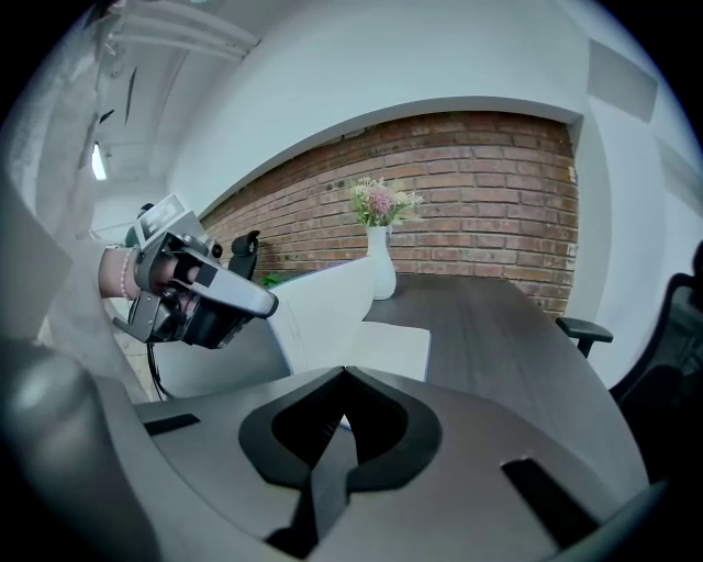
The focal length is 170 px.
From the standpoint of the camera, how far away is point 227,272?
12.5 cm

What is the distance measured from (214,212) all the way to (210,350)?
187.9 centimetres

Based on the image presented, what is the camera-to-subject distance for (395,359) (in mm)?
233

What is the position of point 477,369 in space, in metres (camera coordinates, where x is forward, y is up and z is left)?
(0.190, -0.121, -0.188)

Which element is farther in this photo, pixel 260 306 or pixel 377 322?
pixel 377 322

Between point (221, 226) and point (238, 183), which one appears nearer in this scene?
point (238, 183)

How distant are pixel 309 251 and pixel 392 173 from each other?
609mm

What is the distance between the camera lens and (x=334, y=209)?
2.632ft

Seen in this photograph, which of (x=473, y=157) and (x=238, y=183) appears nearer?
(x=473, y=157)

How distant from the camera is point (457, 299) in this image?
42.0 cm

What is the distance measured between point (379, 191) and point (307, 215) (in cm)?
65.3

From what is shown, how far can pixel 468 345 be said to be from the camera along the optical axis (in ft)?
0.80

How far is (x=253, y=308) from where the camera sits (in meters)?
0.13

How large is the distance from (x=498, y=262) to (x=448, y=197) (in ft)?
1.08

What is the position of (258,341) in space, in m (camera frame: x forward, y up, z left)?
(0.315, -0.118, 0.188)

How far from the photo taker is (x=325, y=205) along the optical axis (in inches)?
32.22

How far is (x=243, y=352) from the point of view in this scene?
280mm
